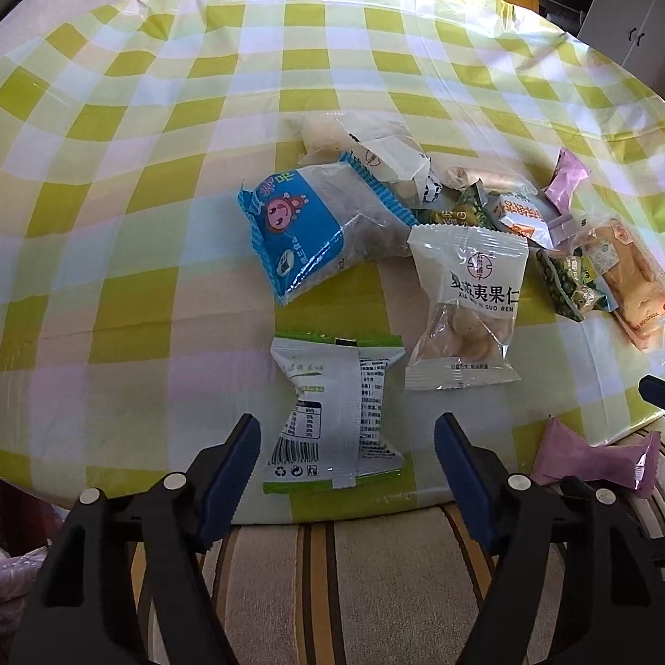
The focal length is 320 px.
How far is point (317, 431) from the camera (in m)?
0.110
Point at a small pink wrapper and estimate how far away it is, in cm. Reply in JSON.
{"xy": [569, 177], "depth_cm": 19.8}
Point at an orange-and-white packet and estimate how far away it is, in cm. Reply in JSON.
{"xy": [521, 215], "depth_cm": 15.9}
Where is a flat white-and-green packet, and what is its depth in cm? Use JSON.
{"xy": [336, 409], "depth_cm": 11.1}
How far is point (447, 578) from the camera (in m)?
0.091
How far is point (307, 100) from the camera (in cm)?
23.6
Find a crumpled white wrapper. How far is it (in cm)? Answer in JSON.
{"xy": [377, 149], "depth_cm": 13.8}
